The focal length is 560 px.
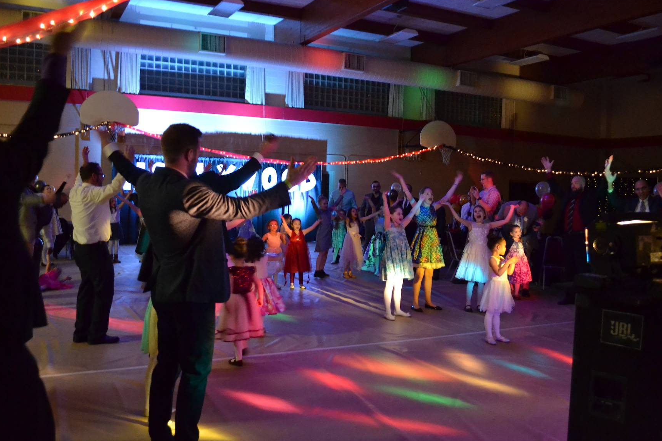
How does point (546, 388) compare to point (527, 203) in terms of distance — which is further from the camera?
point (527, 203)

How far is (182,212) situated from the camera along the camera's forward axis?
2.55 m

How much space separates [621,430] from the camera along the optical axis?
2344 millimetres

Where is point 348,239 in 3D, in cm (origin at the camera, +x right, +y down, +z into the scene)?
(30, 33, 951)

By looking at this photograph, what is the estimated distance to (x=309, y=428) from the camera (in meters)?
3.32

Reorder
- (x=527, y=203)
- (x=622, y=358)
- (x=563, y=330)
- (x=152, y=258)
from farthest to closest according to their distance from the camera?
(x=527, y=203) > (x=563, y=330) > (x=152, y=258) > (x=622, y=358)

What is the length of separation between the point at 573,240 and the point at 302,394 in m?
5.37

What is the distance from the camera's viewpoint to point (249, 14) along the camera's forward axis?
12.7 meters

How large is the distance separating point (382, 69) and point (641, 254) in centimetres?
1106

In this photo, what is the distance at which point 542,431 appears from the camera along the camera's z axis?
3379mm

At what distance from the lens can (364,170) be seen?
49.9 ft

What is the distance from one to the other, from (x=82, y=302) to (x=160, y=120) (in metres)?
8.41

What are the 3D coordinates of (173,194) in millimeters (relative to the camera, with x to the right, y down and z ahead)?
(-715, -117, 2542)

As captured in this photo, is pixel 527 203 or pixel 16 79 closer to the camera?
pixel 527 203

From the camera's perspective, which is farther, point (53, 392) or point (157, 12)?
point (157, 12)

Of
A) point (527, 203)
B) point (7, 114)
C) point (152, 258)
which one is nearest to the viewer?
point (152, 258)

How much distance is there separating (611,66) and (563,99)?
1.47m

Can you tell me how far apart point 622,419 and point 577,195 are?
6.20 metres

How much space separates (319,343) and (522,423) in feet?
7.12

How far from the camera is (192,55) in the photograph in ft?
36.6

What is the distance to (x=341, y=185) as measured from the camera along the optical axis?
10468 mm

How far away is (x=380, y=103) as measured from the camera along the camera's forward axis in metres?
15.3

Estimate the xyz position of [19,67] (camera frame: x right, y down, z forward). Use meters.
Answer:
(-6.40, -3.14, 11.49)
